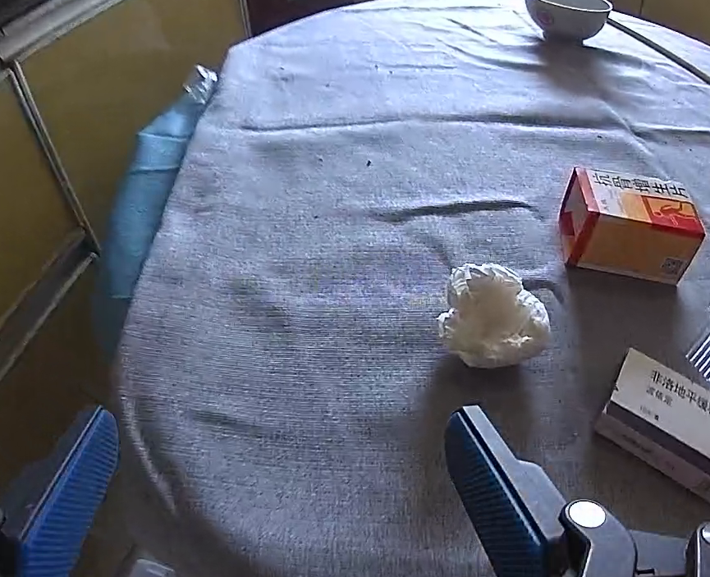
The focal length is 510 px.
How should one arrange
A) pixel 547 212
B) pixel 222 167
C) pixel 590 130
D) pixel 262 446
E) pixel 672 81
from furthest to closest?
pixel 672 81 → pixel 590 130 → pixel 222 167 → pixel 547 212 → pixel 262 446

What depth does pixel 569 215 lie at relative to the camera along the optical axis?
0.959 feet

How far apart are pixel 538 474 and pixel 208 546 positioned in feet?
0.498

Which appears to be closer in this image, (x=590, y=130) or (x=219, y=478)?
(x=219, y=478)

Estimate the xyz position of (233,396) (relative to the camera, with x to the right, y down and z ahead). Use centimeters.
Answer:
(-5.7, 5.2, 23.2)

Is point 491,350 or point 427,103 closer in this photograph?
point 491,350

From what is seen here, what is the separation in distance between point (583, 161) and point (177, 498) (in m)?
0.355

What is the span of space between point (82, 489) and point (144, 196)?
28.6cm

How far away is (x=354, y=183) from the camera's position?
13.34 inches

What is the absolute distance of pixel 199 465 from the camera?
0.207m

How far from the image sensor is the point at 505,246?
11.66 inches

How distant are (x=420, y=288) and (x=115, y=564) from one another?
0.629m

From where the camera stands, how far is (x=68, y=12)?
36.1 centimetres

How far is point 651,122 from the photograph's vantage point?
401 mm

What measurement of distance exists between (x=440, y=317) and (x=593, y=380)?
87 mm

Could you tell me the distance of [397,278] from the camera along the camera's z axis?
28.1 cm

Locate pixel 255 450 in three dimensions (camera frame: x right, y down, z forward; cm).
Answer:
(-4.3, 7.3, 21.4)

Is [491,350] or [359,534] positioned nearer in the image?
[359,534]

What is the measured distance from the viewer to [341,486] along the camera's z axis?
20.4 centimetres

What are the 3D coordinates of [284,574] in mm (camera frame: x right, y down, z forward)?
(-24, 113, 175)

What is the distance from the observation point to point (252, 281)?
11.03 inches

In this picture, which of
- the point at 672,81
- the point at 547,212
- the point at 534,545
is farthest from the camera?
the point at 672,81

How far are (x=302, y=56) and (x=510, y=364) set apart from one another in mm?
406
